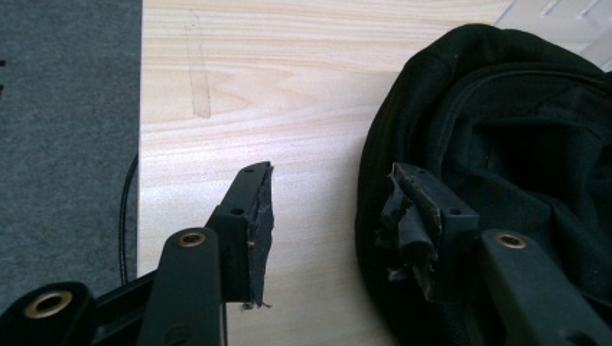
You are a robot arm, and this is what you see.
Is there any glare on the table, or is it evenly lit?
There's a soft, bright glare
Hey, which is nearer the camera, the point at <505, 136> or the surface at <464, 287>?
the surface at <464, 287>
How much more depth does the surface at <98, 238> have than the surface at <572, 92>? A rough figure will do.
roughly 54 centimetres
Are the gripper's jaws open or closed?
Open
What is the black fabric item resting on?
The black fabric item is resting on a light wood-grain tabletop.
Can you tell how far the surface at <142, 287> is from the camera? A rough figure will do.
roughly 7 centimetres
What's the depth to the surface at <583, 222>? A rough figure will do.
roughly 14 centimetres
